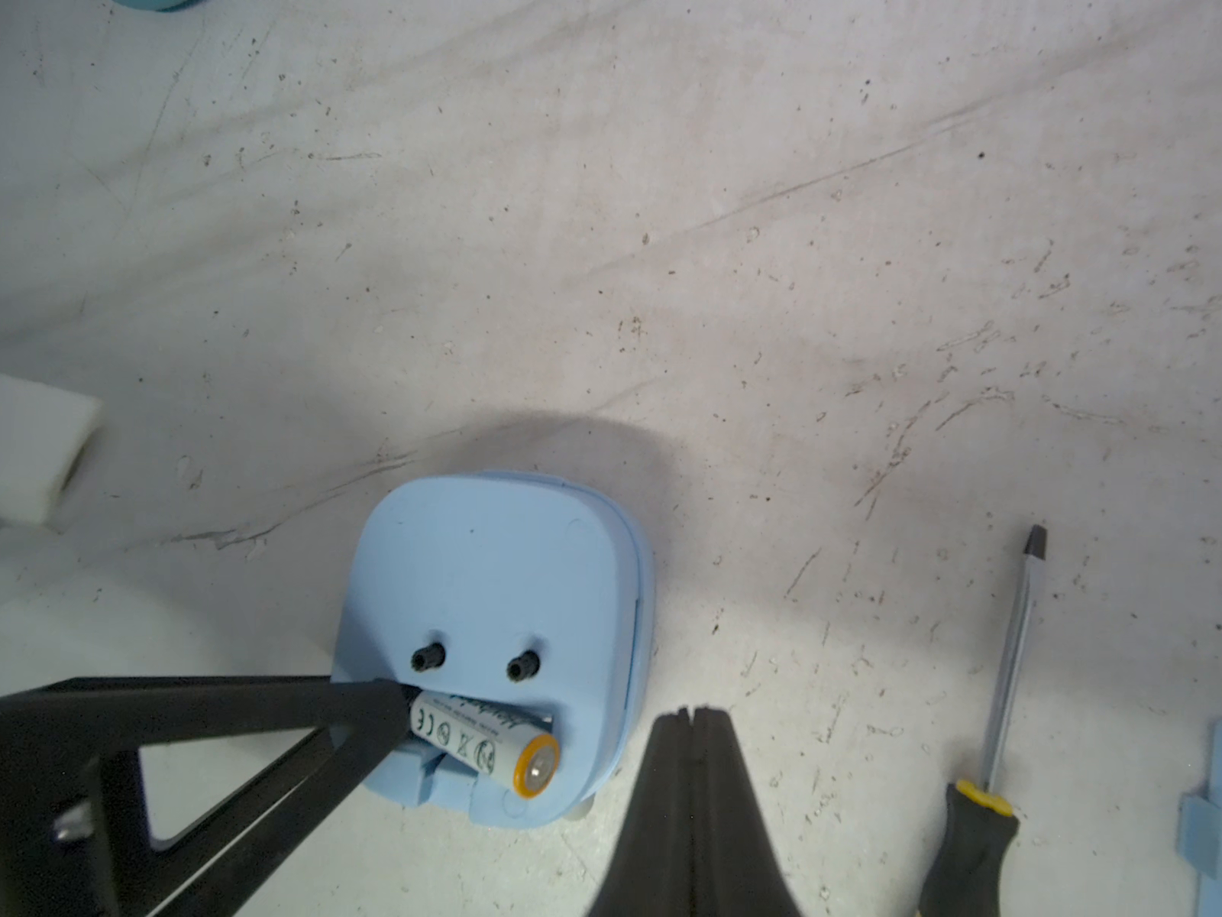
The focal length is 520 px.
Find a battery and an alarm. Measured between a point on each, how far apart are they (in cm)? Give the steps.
Battery: pixel (482, 743), depth ≈ 13.8 cm
Alarm: pixel (502, 580), depth ≈ 14.9 cm
Offset across the image ≈ 3.8 cm
Depth offset = 14.9 - 13.8 = 1.1 cm
Straight-line distance = sqrt(offset across the image^2 + depth offset^2) = sqrt(3.8^2 + 1.1^2) = 4.0 cm
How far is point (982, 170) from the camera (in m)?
0.18
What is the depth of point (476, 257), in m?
0.21
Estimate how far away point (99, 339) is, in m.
0.25
